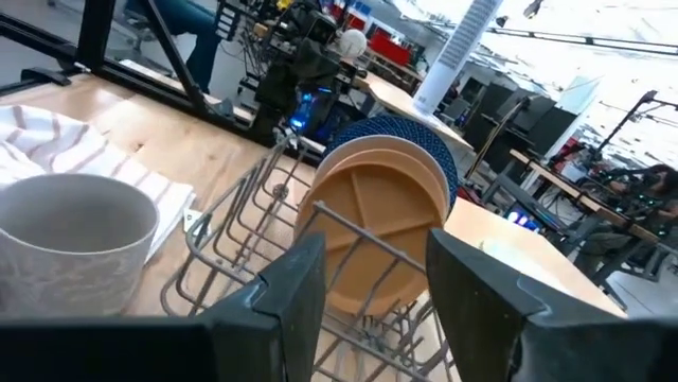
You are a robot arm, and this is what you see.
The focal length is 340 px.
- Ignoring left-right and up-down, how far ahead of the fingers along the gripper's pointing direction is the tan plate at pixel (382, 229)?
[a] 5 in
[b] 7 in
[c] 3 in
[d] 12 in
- [d] 12 in
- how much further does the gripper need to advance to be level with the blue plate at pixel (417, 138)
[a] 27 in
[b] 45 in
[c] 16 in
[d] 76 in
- [c] 16 in
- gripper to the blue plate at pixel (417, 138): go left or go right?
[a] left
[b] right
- [b] right
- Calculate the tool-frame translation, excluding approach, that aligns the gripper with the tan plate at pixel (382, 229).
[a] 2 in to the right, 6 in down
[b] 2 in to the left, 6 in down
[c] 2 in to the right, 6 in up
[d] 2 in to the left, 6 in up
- [a] 2 in to the right, 6 in down
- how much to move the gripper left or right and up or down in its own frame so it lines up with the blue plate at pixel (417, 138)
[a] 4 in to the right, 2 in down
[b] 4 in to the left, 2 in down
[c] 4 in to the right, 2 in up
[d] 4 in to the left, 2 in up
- [a] 4 in to the right, 2 in down
